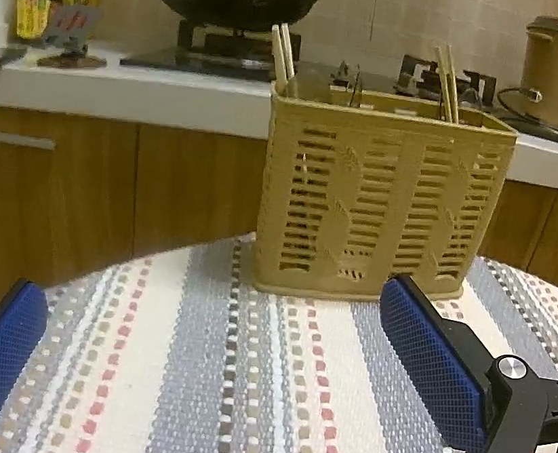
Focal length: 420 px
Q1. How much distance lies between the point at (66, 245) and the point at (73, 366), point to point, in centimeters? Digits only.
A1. 36.6

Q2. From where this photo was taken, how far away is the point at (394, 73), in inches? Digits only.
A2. 39.4

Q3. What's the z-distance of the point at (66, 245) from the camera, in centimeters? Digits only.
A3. 53.3

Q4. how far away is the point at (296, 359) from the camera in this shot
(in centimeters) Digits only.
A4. 26.0

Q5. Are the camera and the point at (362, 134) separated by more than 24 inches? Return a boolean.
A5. false

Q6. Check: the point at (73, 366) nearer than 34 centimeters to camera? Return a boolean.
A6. true

